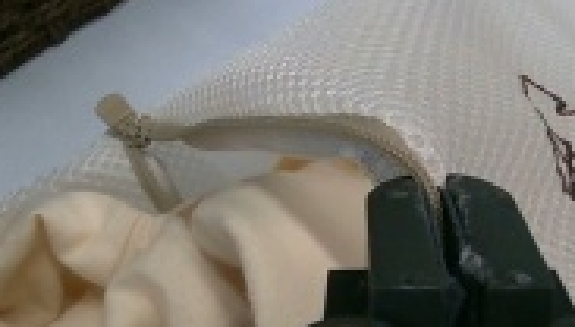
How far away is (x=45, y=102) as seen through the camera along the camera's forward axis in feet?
1.062

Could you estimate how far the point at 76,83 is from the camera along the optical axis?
12.90 inches

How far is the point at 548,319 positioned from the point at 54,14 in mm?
303

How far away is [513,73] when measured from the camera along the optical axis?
27.9 cm

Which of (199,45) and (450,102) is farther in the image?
(199,45)

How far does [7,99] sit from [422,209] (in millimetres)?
273

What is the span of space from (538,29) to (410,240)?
9.40 inches

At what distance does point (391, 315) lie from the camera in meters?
0.077

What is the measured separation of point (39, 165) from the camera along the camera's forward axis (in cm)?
30.3

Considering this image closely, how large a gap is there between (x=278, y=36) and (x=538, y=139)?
0.129 meters

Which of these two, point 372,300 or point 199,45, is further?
point 199,45

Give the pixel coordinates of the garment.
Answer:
(120, 262)

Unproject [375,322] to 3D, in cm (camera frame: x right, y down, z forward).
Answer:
(1.0, 1.7, 7.3)

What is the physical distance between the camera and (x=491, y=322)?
7.5 centimetres

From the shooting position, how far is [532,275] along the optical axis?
77 millimetres

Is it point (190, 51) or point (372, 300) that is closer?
point (372, 300)

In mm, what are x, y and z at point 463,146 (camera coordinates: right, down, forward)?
(67, -7, 254)

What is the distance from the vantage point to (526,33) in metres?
0.294
